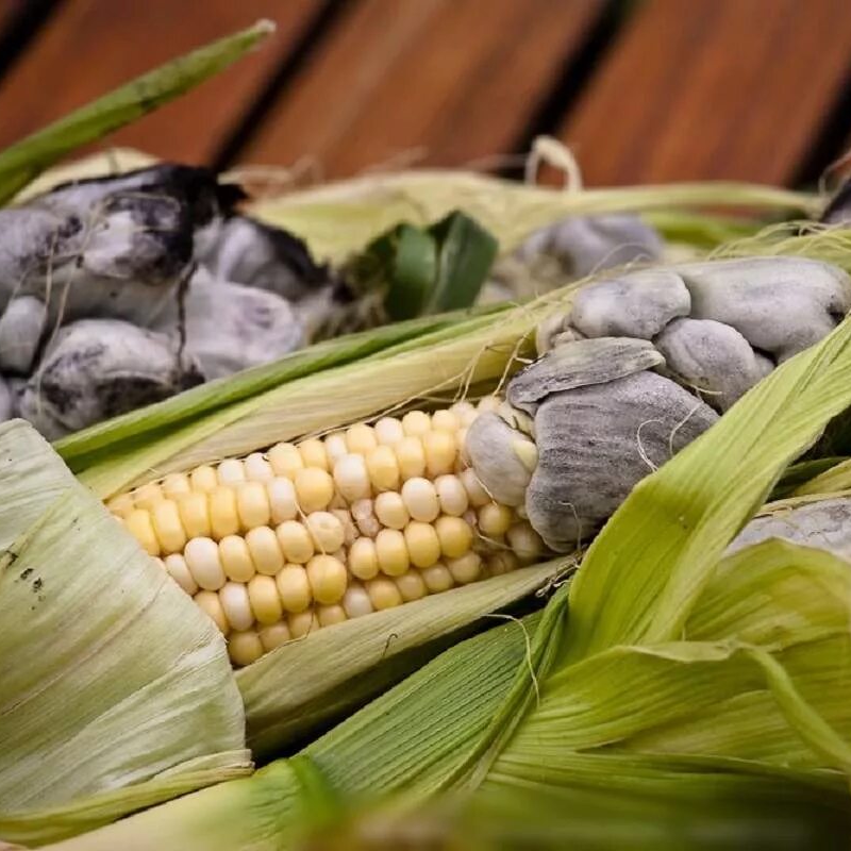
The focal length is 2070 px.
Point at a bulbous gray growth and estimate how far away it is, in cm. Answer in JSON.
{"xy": [603, 450], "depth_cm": 46.0}
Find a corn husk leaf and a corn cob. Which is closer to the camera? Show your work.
Corn husk leaf: pixel (487, 204), depth ~ 65.6 cm
Corn cob: pixel (331, 527), depth ~ 47.3 cm
Depths: 47.3 < 65.6
Answer: corn cob
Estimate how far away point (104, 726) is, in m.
0.451
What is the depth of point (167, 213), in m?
0.524
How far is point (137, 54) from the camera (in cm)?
73.3
